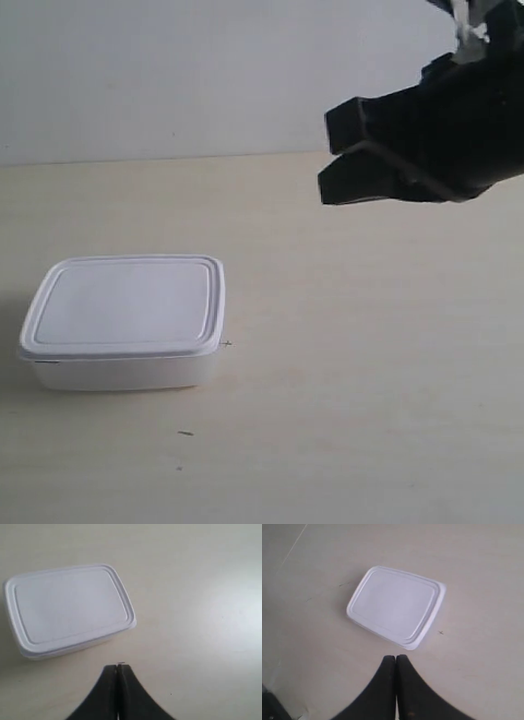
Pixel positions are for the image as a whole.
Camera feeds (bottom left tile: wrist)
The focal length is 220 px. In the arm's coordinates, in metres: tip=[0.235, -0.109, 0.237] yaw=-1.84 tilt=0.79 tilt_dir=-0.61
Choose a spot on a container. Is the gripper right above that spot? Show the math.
Container: pixel (68, 609)
Where the gripper would land: (62, 701)
Error right in the image ≈ -0.009 m, after correcting for the viewing angle (in raw pixels, the point is right of the landing spot)
Error up in the image ≈ 0.128 m
Image right, in the arm's axes = (cos(yaw), sin(yaw)) = (cos(-1.84), sin(-1.84)) = (-0.266, -0.964)
Image up, in the arm's axes = (-sin(yaw), cos(yaw)) = (0.964, -0.266)
Move = error right × image right + error up × image up = -0.009 × (-0.266, -0.964) + 0.128 × (0.964, -0.266) = (0.126, -0.025) m
Target = tip + move = (0.235, -0.109) + (0.126, -0.025) = (0.361, -0.134) m
Length of the move = √(0.126² + (-0.025)²) = 0.128 m
Lined up (within 0.02 m)? 0.128 ≥ 0.02, so no
